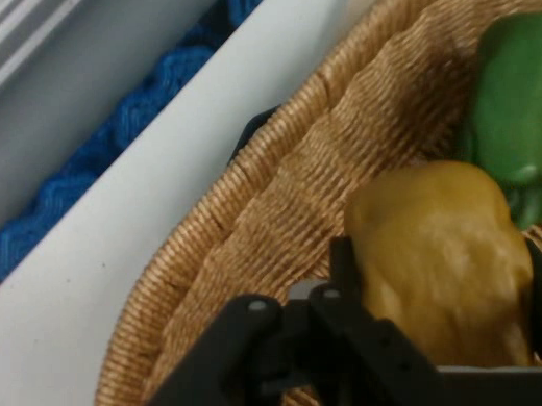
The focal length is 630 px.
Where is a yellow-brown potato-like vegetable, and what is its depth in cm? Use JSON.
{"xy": [442, 254], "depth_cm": 15.5}
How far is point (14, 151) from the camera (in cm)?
53.1
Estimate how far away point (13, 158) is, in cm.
53.6
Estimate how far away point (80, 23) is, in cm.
49.5
